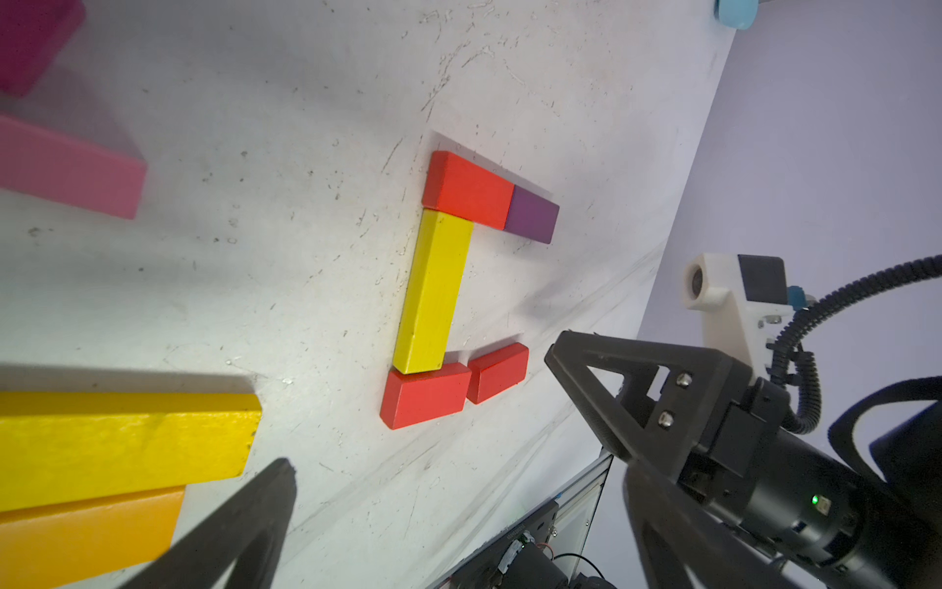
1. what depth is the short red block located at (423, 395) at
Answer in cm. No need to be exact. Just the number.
21
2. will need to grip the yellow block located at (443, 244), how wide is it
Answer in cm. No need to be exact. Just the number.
3
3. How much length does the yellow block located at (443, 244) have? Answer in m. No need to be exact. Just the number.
0.09
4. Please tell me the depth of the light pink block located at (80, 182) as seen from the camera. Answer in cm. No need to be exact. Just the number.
8
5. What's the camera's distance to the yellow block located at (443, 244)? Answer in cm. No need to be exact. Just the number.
19
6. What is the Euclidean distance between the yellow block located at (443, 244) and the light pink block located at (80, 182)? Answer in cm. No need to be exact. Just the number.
13
